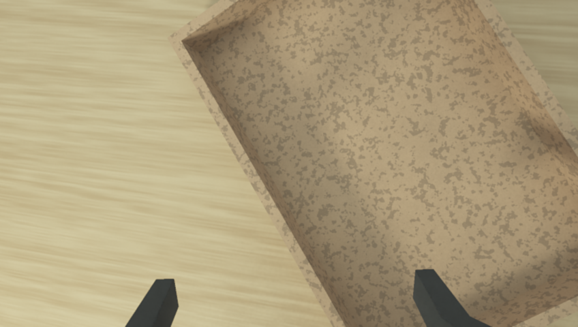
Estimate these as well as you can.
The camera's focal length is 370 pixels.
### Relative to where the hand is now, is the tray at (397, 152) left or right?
right

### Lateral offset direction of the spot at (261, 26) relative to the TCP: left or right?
left

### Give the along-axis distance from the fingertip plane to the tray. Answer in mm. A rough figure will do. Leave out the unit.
47

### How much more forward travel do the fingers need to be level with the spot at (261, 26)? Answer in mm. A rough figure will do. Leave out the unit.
77

